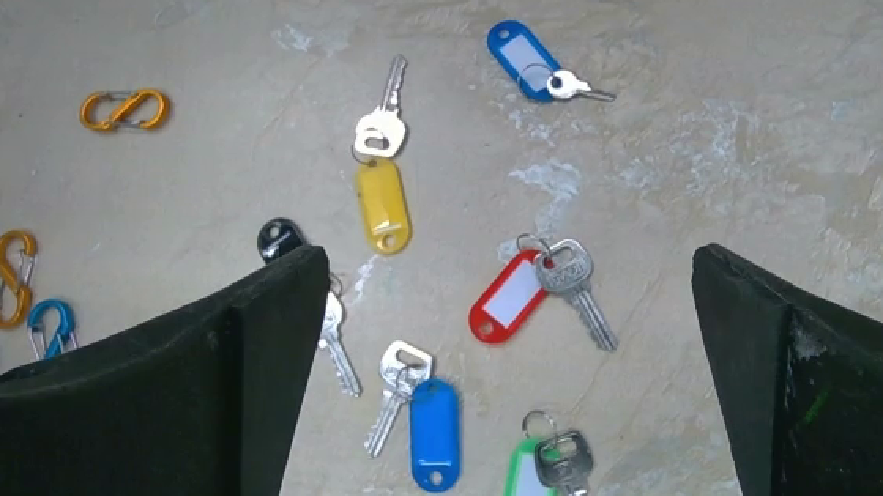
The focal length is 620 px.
How much jaw opening does the blue-tag key located at (434, 413) require? Report lengths in millimeters. Use a full sentence. A gripper closing on the blue-tag key located at (434, 413) needs an opening of about 22 mm.
What's the actual width across the red-tag key located at (511, 298)? Report lengths in millimeters. Use a full sentence. The span of the red-tag key located at (511, 298) from edge to edge is 23 mm.
What does the yellow-tagged key located at (379, 180) measure across? Report lengths in millimeters. Use a full sentence. For the yellow-tagged key located at (379, 180), the width is 22 mm.
Length of the yellow-tagged key located at (379, 180) (longest side)? Report lengths in millimeters. Use a full sentence. Physically, the yellow-tagged key located at (379, 180) is about 46 mm in length.
